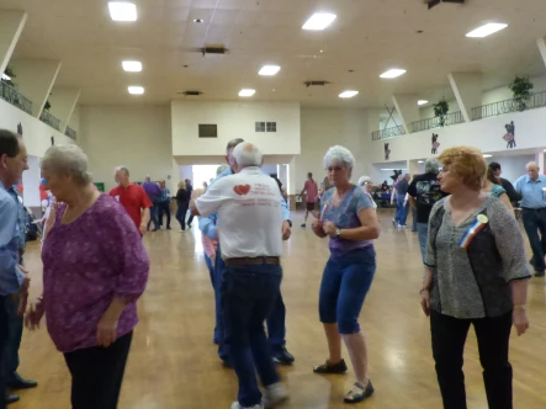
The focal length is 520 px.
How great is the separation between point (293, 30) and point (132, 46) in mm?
4583

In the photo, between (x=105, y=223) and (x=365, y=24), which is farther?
(x=365, y=24)

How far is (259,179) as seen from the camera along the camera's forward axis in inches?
111

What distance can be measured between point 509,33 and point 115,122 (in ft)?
57.4

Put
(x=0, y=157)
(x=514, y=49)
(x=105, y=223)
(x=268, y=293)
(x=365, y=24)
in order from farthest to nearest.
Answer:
(x=514, y=49), (x=365, y=24), (x=268, y=293), (x=0, y=157), (x=105, y=223)

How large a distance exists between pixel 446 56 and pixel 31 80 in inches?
503

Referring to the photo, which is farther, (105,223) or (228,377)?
(228,377)

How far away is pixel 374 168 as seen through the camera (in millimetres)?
27917

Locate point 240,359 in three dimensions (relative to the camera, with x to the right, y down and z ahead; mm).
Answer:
(-174, 842, 2839)

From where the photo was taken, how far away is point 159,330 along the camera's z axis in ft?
15.6

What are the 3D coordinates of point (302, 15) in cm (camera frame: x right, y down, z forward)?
(69, -439, 1227)

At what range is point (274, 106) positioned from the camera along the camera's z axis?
24487 millimetres

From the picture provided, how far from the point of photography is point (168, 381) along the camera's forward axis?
351cm

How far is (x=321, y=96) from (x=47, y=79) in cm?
1193

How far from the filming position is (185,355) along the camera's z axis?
13.3 feet

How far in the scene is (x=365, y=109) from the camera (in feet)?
91.2

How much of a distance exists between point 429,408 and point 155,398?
1.63 metres

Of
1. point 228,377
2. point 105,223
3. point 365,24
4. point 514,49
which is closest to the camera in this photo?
point 105,223

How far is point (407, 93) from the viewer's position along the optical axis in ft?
77.0

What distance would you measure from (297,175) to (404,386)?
78.9ft

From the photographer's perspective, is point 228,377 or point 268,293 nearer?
point 268,293

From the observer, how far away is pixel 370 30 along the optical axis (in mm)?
13581

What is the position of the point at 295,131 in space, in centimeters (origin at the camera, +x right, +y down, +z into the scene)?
(105, -343, 2467)
